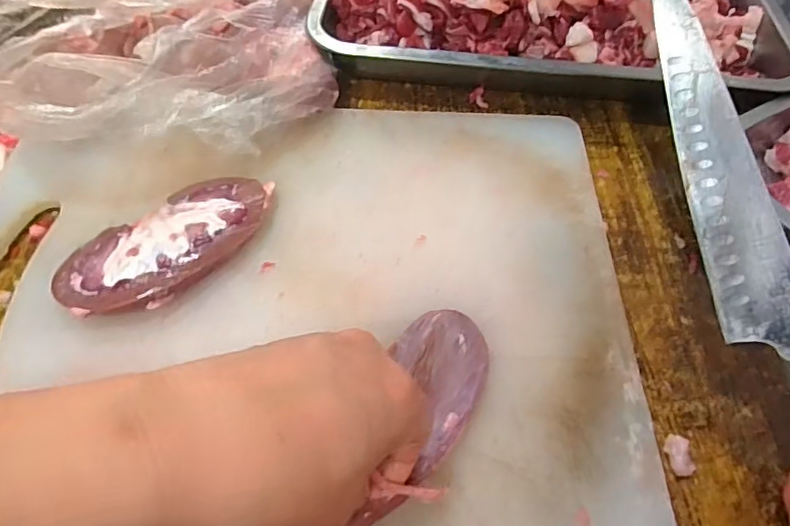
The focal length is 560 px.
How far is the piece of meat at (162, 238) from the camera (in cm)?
32.8
